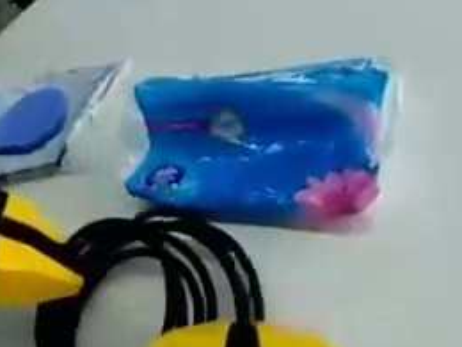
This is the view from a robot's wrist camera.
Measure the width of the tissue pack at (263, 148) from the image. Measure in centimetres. The tissue pack at (263, 148): about 8 cm.
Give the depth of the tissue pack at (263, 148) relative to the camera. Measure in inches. Close to 7 in.
